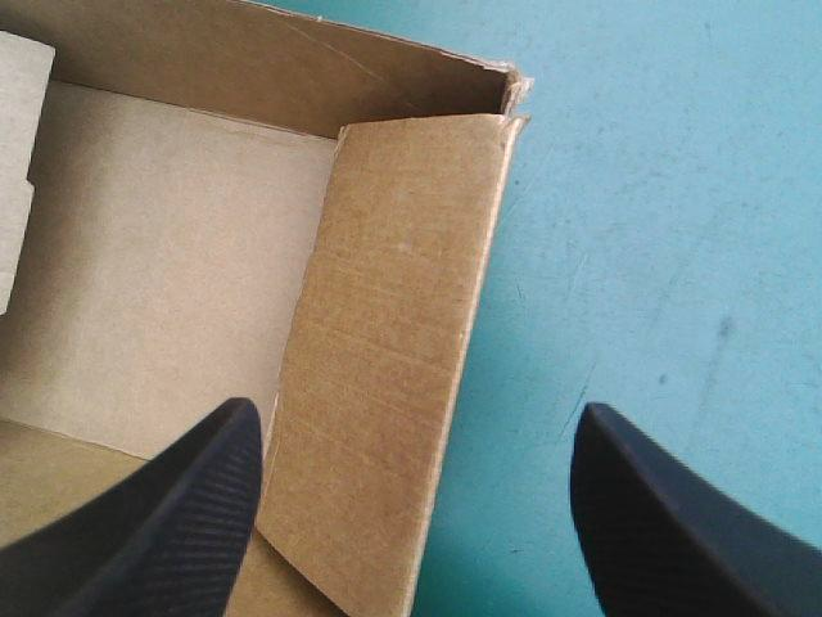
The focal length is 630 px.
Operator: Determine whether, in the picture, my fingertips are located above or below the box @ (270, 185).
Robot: In the picture, the fingertips are below the box @ (270, 185).
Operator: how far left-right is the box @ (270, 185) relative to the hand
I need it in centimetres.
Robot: Should be 7.0 centimetres to the left.
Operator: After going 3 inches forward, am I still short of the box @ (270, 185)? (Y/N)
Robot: Y
